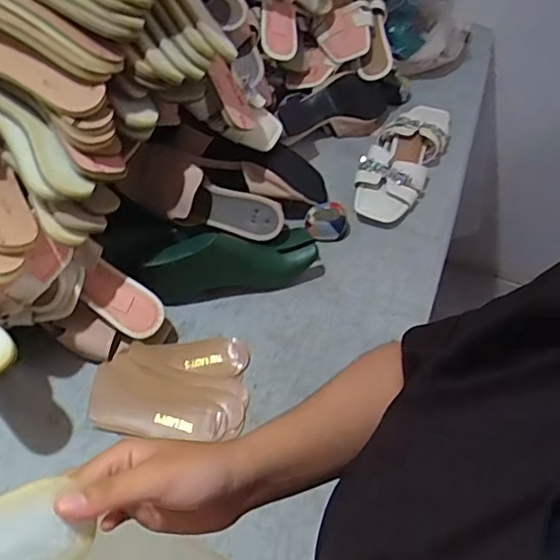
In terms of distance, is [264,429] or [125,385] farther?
[125,385]

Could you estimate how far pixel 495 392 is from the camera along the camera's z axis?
0.298 meters

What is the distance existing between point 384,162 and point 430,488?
620 mm

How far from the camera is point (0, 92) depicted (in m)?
0.592

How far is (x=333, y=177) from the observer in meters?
0.889

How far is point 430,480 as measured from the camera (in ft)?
0.976

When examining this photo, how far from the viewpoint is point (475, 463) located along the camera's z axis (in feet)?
0.910

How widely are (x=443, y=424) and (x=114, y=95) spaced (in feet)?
1.590

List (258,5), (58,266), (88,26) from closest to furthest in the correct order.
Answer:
(88,26)
(58,266)
(258,5)

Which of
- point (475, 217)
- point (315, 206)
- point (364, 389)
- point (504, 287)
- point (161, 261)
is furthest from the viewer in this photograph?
point (504, 287)

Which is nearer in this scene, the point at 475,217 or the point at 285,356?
the point at 285,356

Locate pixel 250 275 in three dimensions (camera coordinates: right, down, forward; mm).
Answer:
(-40, -6, 757)

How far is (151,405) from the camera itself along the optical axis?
0.653 meters

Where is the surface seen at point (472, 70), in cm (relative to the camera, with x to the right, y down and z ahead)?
(34.8, -37.9, 101.6)

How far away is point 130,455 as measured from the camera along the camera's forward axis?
0.346m

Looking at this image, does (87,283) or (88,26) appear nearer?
(88,26)

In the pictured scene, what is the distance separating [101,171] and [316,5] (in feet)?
1.638

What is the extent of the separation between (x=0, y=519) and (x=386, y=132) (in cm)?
77.3

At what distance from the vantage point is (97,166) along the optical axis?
1.892 feet

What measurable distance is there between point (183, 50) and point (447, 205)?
455 mm

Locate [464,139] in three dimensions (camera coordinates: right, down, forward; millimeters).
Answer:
(310, -236, 941)

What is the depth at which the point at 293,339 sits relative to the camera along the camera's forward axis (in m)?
0.726

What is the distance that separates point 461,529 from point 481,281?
4.846 ft
